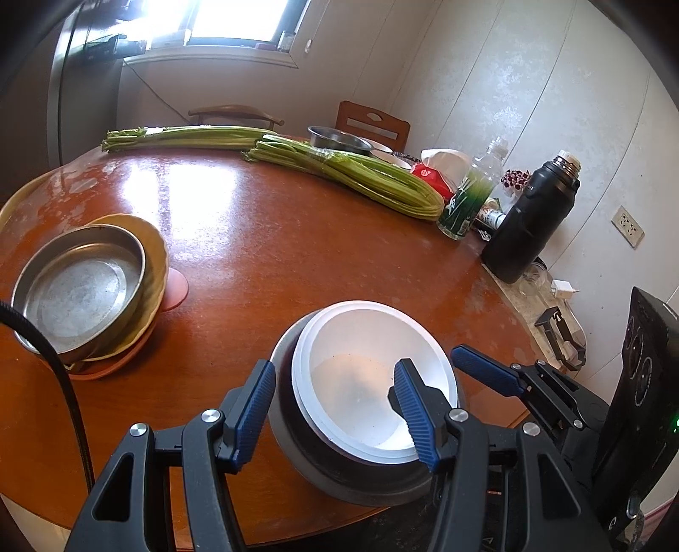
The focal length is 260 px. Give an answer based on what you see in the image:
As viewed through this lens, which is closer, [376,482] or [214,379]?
[376,482]

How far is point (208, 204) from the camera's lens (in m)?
0.305

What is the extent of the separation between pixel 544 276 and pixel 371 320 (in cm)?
50.4

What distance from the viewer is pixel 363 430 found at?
0.142 metres

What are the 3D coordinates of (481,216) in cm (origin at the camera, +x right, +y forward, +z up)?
(39.4, 60.8, 21.8)

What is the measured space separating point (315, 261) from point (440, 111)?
1210 mm

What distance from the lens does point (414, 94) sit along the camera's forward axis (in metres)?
1.068

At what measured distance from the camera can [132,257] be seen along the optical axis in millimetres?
167

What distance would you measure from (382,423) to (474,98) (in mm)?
1276

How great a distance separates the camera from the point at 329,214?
0.381 meters

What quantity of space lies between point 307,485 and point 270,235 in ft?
0.862

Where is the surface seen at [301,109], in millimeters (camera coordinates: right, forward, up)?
(-191, 1113, 994)

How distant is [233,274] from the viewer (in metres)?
0.240

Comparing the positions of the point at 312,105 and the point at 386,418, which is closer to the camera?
the point at 386,418

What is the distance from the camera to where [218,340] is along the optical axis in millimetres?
189

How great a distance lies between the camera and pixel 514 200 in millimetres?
654

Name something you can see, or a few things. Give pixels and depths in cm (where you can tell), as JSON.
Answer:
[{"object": "grey metal bowl", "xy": [339, 471], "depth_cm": 11.5}, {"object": "green-labelled bottle", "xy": [467, 195], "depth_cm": 42.2}, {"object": "round wooden table", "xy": [276, 237], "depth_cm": 30.2}, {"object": "black flask", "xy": [530, 224], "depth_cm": 36.3}, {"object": "yellow bowl", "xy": [153, 254], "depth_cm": 17.0}, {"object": "metal dish", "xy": [80, 292]}]

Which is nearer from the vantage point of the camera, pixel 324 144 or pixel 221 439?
pixel 221 439
